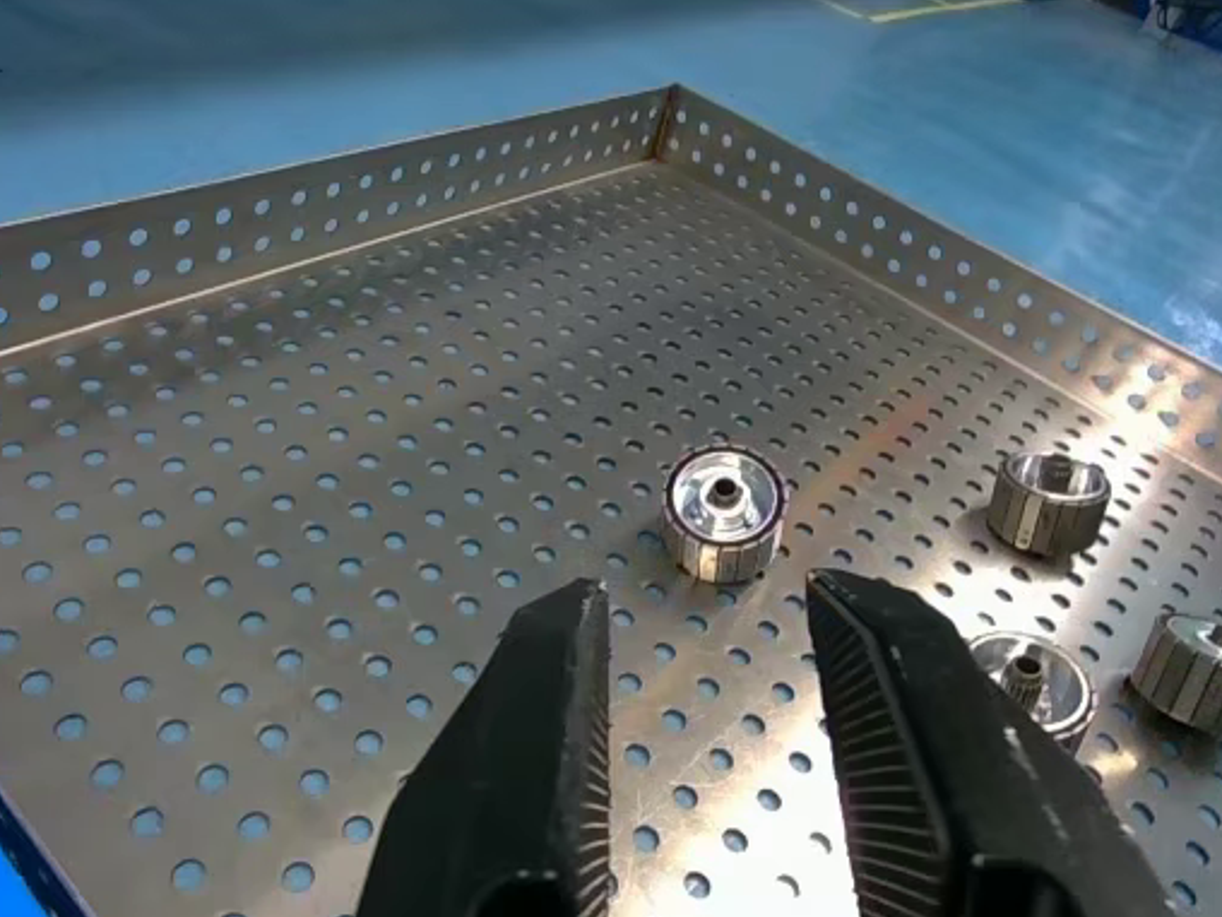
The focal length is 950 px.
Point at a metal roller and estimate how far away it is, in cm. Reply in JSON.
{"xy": [1047, 506], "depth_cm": 31.3}
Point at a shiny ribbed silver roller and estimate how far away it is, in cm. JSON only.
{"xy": [722, 513], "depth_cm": 28.0}
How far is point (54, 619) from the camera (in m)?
0.225
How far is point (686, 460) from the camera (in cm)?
29.2
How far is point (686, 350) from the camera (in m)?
0.370
